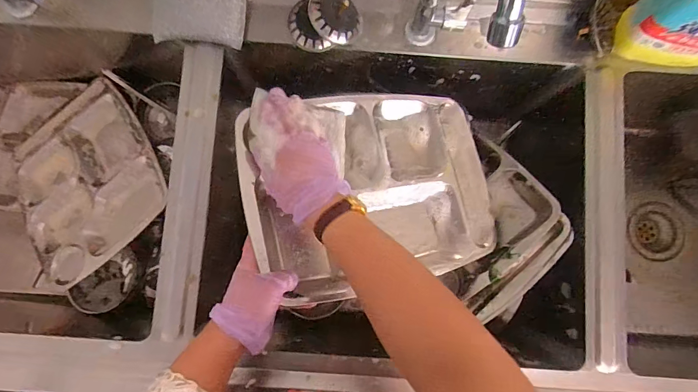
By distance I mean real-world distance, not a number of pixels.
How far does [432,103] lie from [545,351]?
384 mm

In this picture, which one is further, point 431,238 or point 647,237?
point 647,237

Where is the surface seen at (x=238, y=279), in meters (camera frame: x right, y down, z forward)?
(-0.116, 0.087, 0.400)

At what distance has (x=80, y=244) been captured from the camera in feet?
1.931

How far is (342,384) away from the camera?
0.476 meters

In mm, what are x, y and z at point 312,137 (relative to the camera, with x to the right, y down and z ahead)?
(-41, -67, 434)

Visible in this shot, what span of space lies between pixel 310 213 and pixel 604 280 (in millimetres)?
389

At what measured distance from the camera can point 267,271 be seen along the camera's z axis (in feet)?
1.342

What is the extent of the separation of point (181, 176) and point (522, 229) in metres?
0.471

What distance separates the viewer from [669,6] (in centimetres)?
43.2

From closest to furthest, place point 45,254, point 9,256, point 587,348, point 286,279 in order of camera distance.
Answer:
point 286,279 → point 587,348 → point 45,254 → point 9,256

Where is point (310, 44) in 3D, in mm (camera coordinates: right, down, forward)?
(-52, -206, 516)

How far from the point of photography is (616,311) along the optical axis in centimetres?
48.3

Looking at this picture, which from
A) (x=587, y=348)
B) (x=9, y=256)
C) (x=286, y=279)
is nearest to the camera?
(x=286, y=279)

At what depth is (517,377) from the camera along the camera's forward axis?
0.864ft

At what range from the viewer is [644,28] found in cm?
46.2

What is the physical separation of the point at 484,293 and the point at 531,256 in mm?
82

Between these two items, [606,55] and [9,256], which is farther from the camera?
[9,256]

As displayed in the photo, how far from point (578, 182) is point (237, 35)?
19.88 inches

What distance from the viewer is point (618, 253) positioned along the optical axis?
1.593 feet

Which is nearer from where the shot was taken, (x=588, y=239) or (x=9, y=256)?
(x=588, y=239)

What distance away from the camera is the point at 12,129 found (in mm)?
719

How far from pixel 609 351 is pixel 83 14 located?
82.8 centimetres
